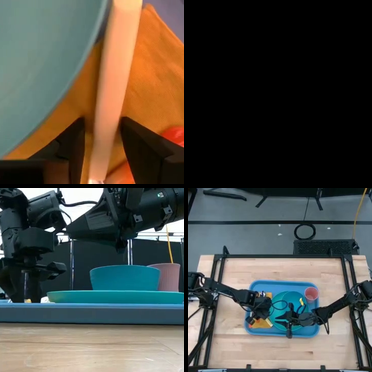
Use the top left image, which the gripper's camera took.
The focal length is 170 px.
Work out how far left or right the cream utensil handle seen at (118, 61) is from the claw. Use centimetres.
0.8 cm to the right
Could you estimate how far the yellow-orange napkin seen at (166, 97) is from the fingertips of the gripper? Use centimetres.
4.4 cm
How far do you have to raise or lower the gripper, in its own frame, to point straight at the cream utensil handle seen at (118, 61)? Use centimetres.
4.1 cm up
